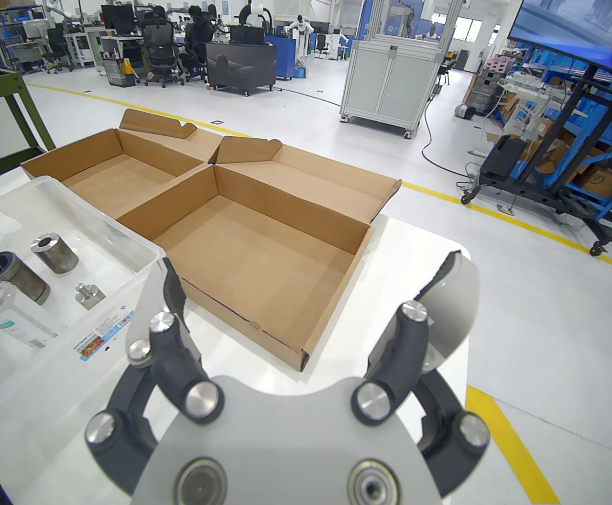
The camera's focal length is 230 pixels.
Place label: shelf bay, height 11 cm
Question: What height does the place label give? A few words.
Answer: 11 cm

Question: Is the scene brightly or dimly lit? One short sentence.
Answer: The scene is brightly lit.

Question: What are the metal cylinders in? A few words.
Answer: A clear plastic bin

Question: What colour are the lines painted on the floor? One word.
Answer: Yellow

Question: Depth reading at the steel bush @ (53, 253), in metres? Round it.
Answer: Maybe 0.31m.

